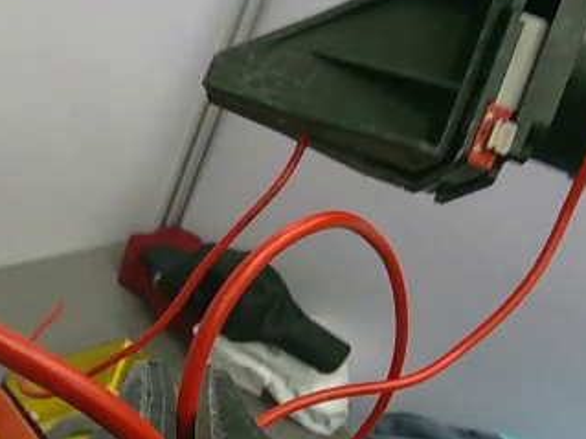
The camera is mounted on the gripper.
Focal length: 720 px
How much distance lies between point (480, 239) and point (561, 17), point to point (centimeters)? Answer: Approximately 61.6 centimeters.
Which of point (480, 239) and point (507, 94) is the camera farther from? Answer: That would be point (480, 239).
I'd like to know the distance between point (359, 70) and point (289, 359). Measure in centimeters. Answer: Best guess: 62.1 centimeters.
Estimate the camera's range to point (359, 70). Measure in centimeters. Answer: Roughly 24.8 centimeters.
